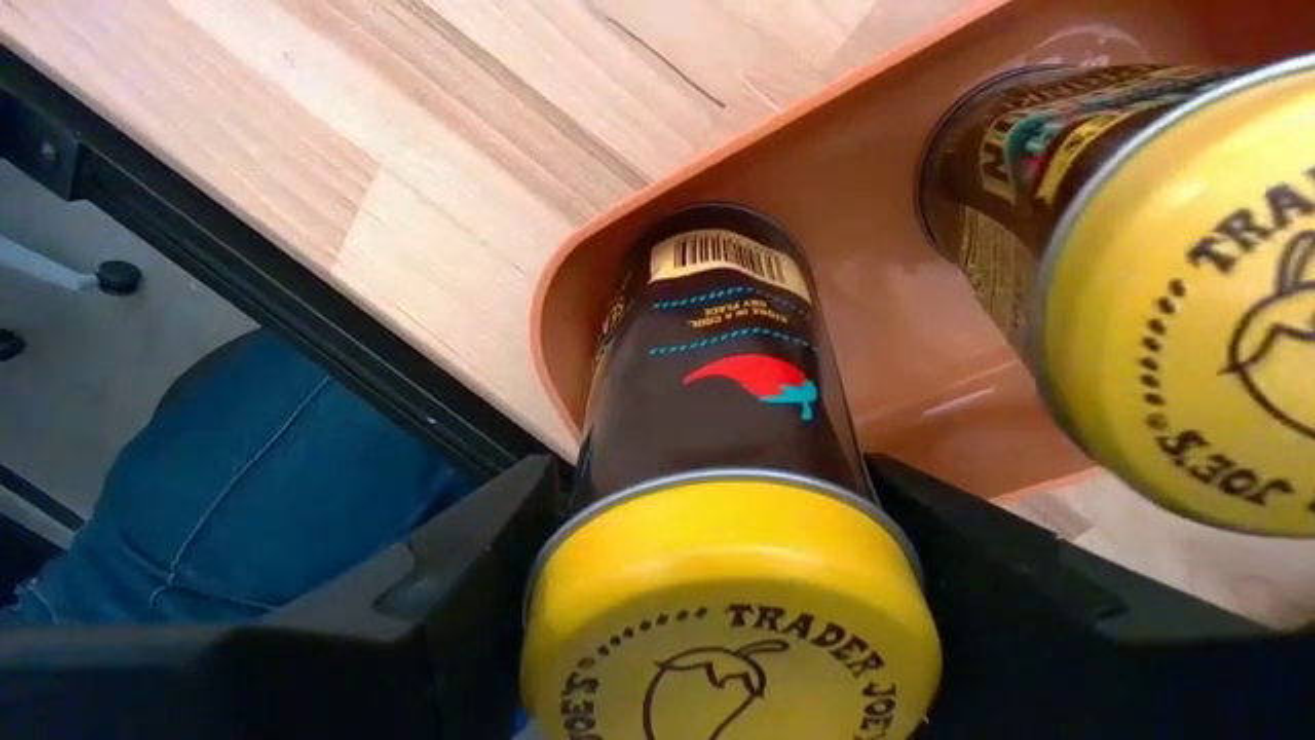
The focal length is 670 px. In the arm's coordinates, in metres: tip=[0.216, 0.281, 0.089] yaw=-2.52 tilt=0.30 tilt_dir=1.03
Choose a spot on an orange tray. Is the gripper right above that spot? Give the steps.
Orange tray: pixel (866, 342)
Where the gripper would land: (715, 482)
Gap right in the picture ≈ 0.025 m
Gap up in the picture ≈ -0.013 m (measured parallel to the ground, though from here the point appears above the landing spot)
Picture right, in the arm's axes = (cos(yaw), sin(yaw)) = (cos(-2.52), sin(-2.52)) = (-0.813, -0.582)
Picture up, in the arm's axes = (-sin(yaw), cos(yaw)) = (0.582, -0.813)
Move = gap right × picture right + gap up × picture up = 0.025 × (-0.813, -0.582) + (-0.013) × (0.582, -0.813) = (-0.028, -0.004) m
Target = tip + move = (0.216, 0.281) + (-0.028, -0.004) = (0.188, 0.277) m
Length of the move = √((-0.028)² + (-0.004)²) = 0.028 m
Lined up (within 0.02 m)? 0.028 ≥ 0.02, so no
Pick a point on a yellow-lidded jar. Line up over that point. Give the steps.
Yellow-lidded jar: pixel (726, 551)
Where the gripper would land: (715, 482)
Gap right in the picture ≈ 0.007 m
Gap up in the picture ≈ 0.020 m (measured parallel to the ground, though from here the point appears below the landing spot)
Picture right, in the arm's axes = (cos(yaw), sin(yaw)) = (cos(-2.52), sin(-2.52)) = (-0.813, -0.582)
Picture up, in the arm's axes = (-sin(yaw), cos(yaw)) = (0.582, -0.813)
Move = gap right × picture right + gap up × picture up = 0.007 × (-0.813, -0.582) + 0.020 × (0.582, -0.813) = (0.006, -0.020) m
Target = tip + move = (0.216, 0.281) + (0.006, -0.020) = (0.222, 0.261) m
Length of the move = √(0.006² + (-0.020)²) = 0.021 m
Lined up before moving (within 0.02 m)? 0.021 ≥ 0.02, so no
